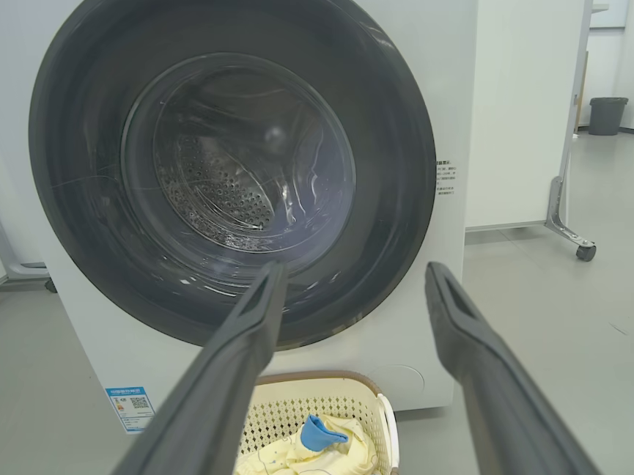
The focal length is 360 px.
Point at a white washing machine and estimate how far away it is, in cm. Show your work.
Location: (245, 124)
Edge pixels: (16, 186), (465, 186)
Apparent size = 465 - 16 = 449 px
Physical size ≈ 55.8 cm
Distance = focal length × physical size / apparent size = 360 × 55.8 / 449 = 44.7 cm
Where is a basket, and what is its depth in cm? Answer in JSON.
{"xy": [340, 394], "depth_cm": 56.2}
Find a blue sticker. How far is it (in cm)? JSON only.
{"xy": [131, 402], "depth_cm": 56.9}
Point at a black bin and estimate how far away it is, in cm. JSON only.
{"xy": [607, 105], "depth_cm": 293.3}
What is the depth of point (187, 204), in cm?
49.9
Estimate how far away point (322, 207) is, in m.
0.493
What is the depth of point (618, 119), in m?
2.959
